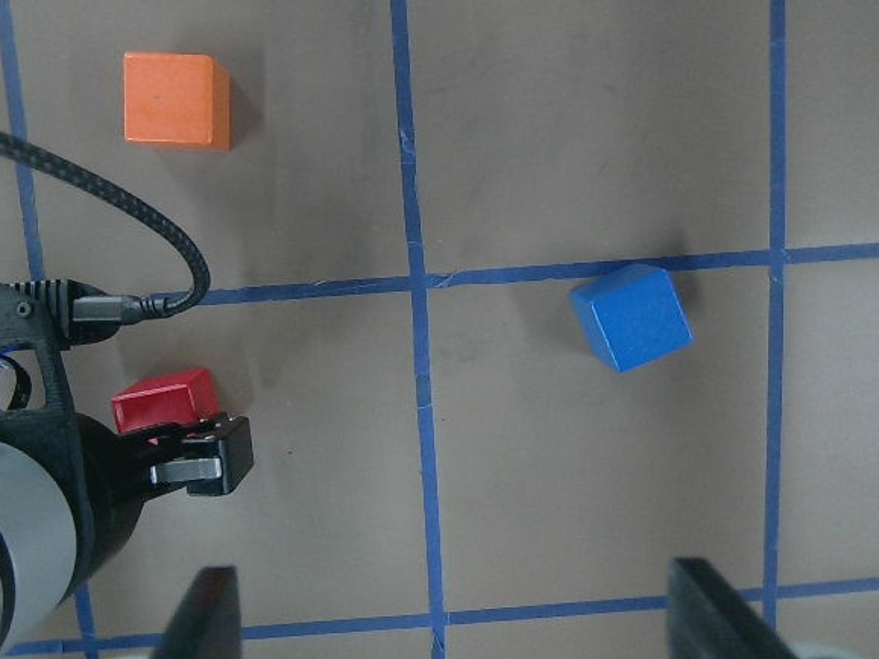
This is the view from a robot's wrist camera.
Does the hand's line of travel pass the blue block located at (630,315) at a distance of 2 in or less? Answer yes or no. no
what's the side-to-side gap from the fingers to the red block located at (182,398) left by 14.1 cm
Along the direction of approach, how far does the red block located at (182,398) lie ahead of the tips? 26.0 cm
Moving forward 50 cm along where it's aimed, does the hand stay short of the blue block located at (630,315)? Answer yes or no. no
